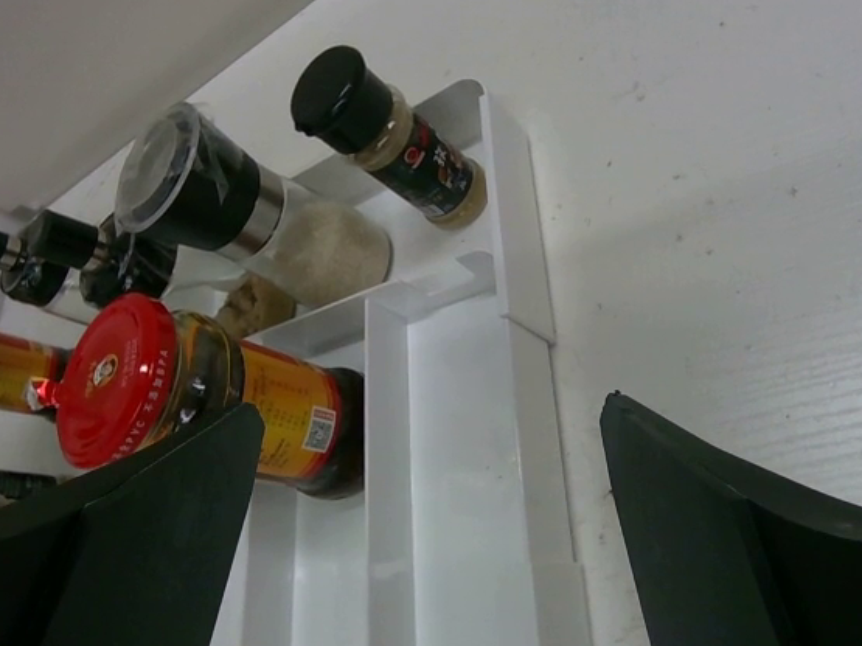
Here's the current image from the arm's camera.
(1) What is the forward (approach-axis) distance from the jaw tips to the jar at column 193, row 191? Give it in centimeters.
Solution: It's 13.0 centimeters.
(2) Along the tool's pointing axis, how far past the tip is the black-capped condiment bottle at column 345, row 106? Give it in centimeters.
Solution: 14.9 centimeters forward.
(3) Lateral offset direction of the jar at column 193, row 191 relative to the TCP: left or right?
Solution: Looks like left.
(4) How far laterally do the gripper fingers have to travel to be aligned with the black-capped condiment bottle at column 345, row 106? Give it in centimeters.
Solution: 3.6 centimeters to the left to line up with the black-capped condiment bottle at column 345, row 106.
(5) Along the gripper's forward direction, how far do the fingertips have left to the tray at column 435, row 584? Give it in centimeters.
Solution: 0.7 centimeters along the approach axis.
